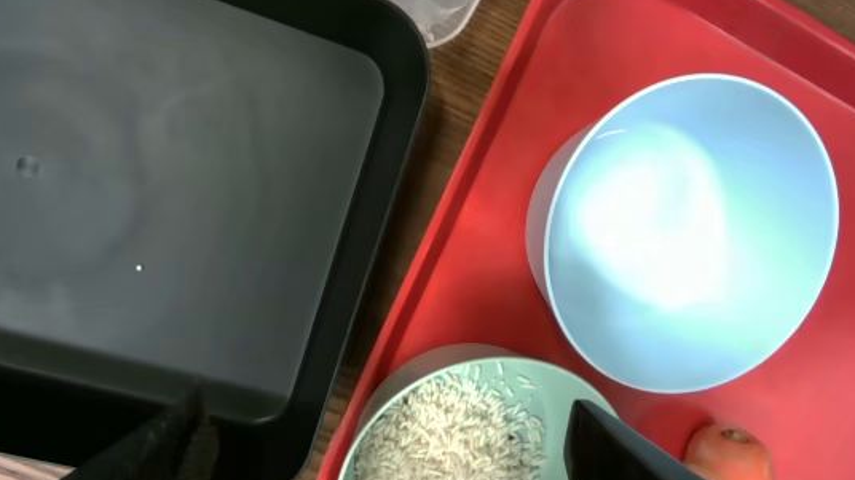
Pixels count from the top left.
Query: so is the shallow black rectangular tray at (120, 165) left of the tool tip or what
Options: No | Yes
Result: Yes
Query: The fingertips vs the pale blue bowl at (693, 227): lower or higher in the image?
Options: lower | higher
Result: lower
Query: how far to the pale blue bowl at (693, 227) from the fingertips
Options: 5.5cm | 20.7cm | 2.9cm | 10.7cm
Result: 20.7cm
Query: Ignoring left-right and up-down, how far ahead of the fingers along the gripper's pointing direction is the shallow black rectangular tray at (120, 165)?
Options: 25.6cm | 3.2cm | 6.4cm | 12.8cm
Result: 12.8cm
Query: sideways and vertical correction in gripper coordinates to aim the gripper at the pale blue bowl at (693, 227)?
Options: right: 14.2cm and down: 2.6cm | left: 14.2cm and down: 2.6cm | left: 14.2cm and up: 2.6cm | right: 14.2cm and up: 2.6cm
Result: right: 14.2cm and down: 2.6cm
